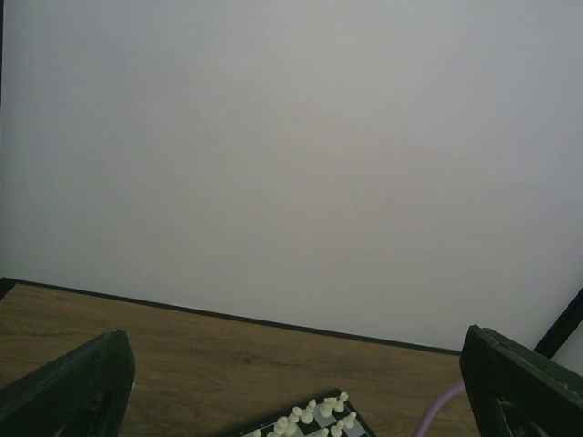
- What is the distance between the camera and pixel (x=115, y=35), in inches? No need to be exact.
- Approximately 18 in.
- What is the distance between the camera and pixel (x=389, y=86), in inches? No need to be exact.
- Approximately 22 in.
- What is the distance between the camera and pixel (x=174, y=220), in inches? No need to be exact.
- Approximately 23 in.
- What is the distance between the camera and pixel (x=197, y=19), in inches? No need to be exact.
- Approximately 19 in.
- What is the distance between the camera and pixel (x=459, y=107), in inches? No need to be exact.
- Approximately 23 in.
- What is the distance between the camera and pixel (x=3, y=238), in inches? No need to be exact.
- Approximately 22 in.
